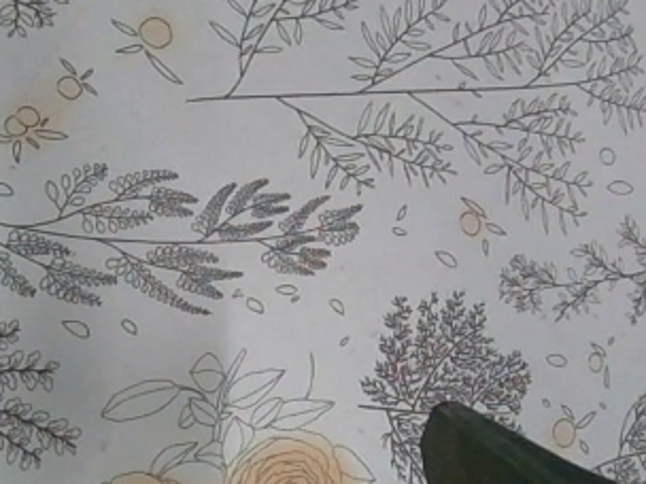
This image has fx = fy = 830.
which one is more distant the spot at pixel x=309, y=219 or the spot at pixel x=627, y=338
the spot at pixel x=627, y=338
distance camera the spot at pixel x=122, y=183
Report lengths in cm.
19.9 centimeters
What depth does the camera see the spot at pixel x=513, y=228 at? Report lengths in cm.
26.3 centimeters
